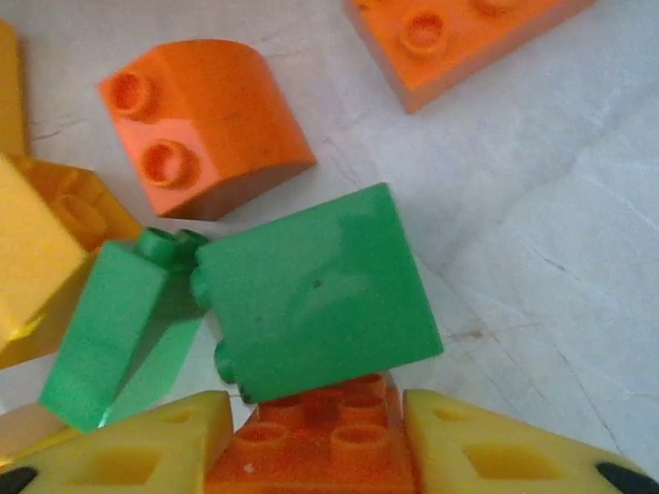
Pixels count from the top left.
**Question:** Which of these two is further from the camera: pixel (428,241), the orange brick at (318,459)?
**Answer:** Pixel (428,241).

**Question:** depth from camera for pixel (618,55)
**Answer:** ~11 centimetres.

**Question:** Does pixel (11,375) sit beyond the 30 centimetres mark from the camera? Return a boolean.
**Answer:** False

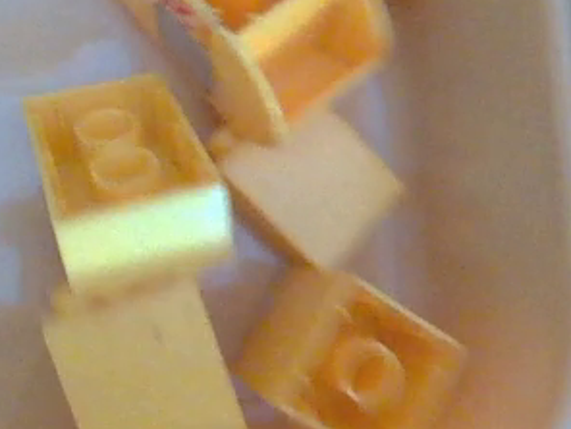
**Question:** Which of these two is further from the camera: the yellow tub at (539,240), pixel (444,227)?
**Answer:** Pixel (444,227).

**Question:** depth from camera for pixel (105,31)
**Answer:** ~19 centimetres.

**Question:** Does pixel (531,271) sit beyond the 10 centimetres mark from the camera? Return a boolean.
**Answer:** True

